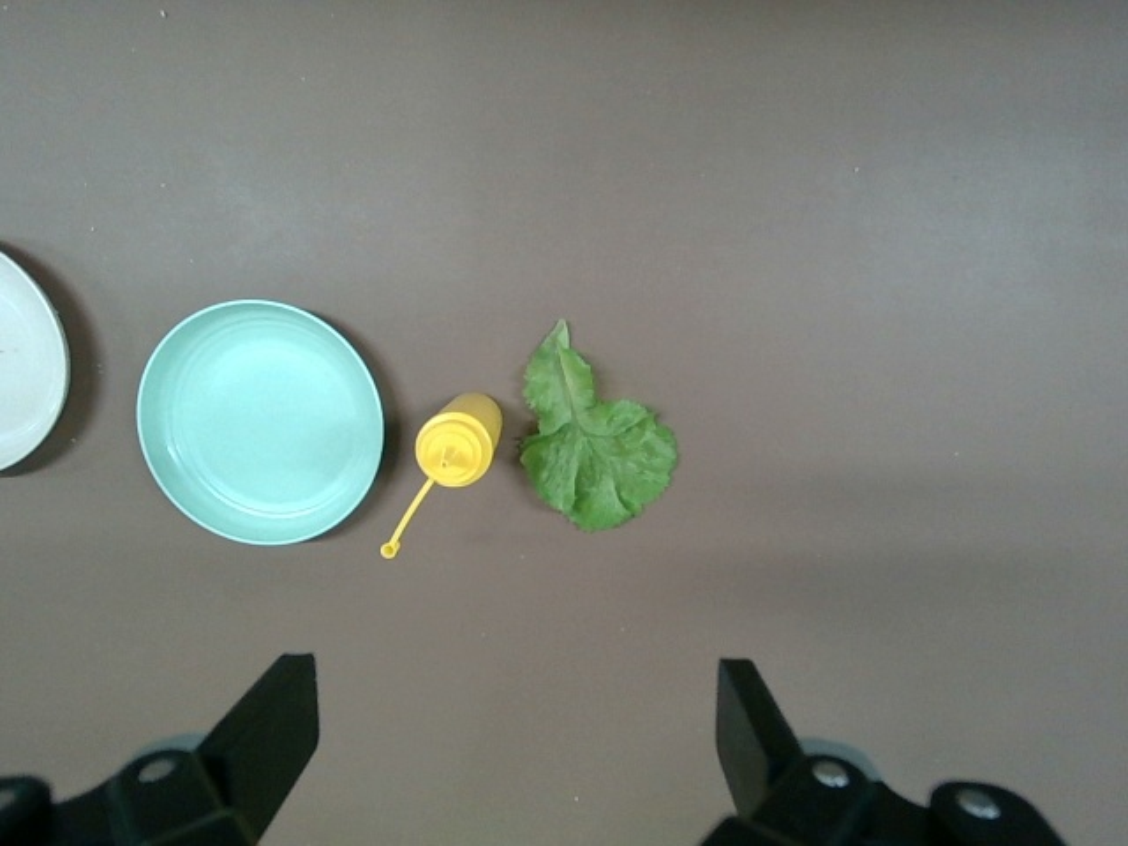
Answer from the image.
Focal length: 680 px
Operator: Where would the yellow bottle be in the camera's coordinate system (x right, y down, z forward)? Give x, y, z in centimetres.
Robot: (-6.8, 0.9, 41.0)
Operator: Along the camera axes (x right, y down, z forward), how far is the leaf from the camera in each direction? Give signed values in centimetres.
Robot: (2.3, 2.7, 55.4)
